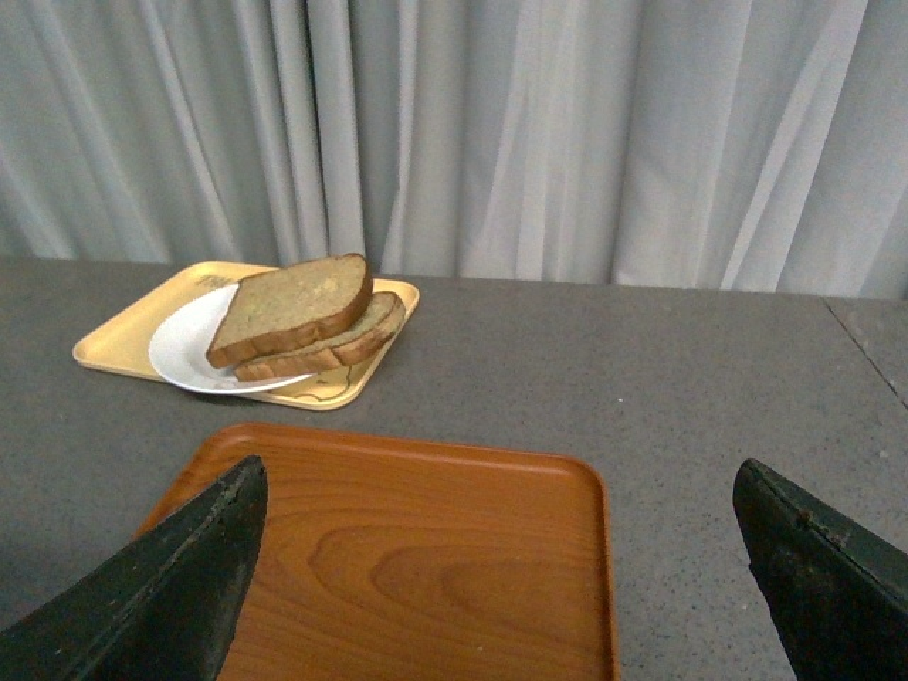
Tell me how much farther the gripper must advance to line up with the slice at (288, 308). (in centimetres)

The slice at (288, 308) is 36.3 cm ahead.

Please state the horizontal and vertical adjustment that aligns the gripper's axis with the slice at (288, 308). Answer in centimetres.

Go 15.2 cm to the left and 14.6 cm down.

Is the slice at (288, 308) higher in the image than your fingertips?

Yes.

